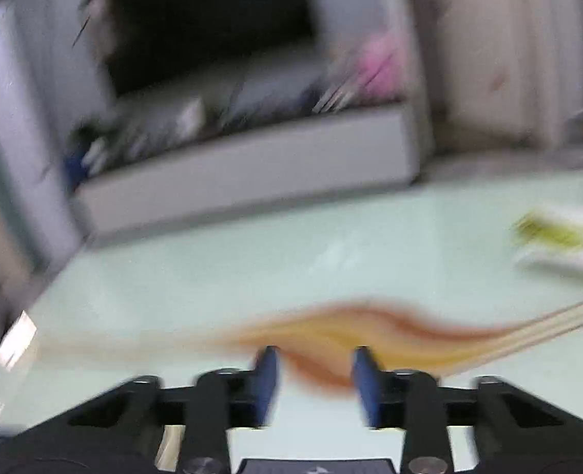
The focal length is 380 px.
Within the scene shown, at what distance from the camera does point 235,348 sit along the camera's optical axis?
0.45 m

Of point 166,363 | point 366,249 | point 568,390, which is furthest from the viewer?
point 366,249

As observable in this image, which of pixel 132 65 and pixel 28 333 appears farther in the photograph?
pixel 132 65

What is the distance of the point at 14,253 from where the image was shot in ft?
6.94

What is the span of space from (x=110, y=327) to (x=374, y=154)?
157.1 cm

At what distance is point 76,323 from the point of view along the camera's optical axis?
580mm

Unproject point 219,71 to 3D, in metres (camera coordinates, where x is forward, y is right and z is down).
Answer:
(2.031, -0.416, -0.947)

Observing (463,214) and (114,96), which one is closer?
(463,214)

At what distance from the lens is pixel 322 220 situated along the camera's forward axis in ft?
2.21

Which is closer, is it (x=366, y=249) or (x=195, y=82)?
(x=366, y=249)

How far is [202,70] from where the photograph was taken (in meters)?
2.03

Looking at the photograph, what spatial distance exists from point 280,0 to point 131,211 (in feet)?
4.72

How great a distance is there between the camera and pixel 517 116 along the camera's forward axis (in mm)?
2150

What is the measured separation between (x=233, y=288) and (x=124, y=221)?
1861 millimetres

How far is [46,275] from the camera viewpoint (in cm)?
210.3

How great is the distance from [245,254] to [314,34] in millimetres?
1615

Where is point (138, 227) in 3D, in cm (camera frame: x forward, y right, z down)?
(218.4, -92.1, -6.6)

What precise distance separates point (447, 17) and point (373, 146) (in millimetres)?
1423

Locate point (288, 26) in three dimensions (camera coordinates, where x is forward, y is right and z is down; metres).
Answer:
(1.798, -0.029, -1.101)

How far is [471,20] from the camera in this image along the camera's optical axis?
2.11m

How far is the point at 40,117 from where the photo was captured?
2021mm

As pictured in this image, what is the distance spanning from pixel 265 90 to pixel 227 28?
427 mm

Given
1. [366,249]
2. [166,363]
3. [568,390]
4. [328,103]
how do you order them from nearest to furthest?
[568,390] → [166,363] → [366,249] → [328,103]
